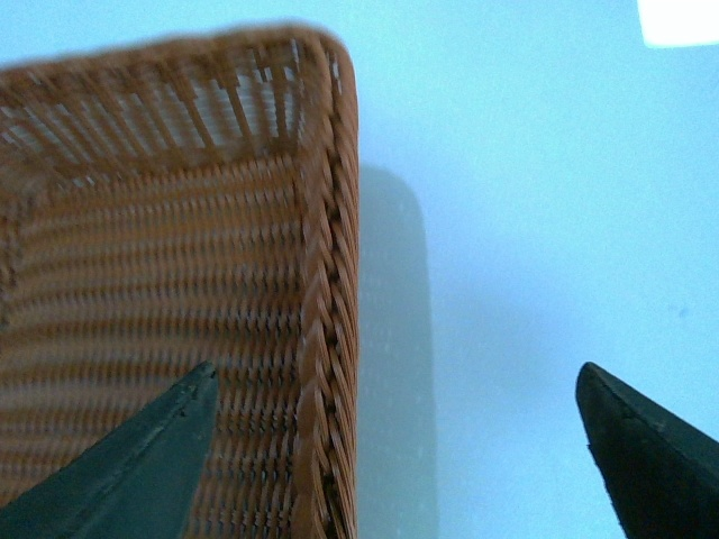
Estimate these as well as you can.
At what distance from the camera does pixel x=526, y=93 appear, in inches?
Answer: Approx. 10.1 in.
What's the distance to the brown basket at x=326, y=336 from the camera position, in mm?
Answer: Approx. 153 mm.
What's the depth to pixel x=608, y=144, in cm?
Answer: Approx. 23.8 cm.
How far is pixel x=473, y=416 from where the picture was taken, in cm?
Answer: Approx. 20.1 cm.
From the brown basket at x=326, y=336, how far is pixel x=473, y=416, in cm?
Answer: Approx. 8.9 cm.
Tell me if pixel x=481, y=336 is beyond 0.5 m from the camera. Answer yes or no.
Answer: No.
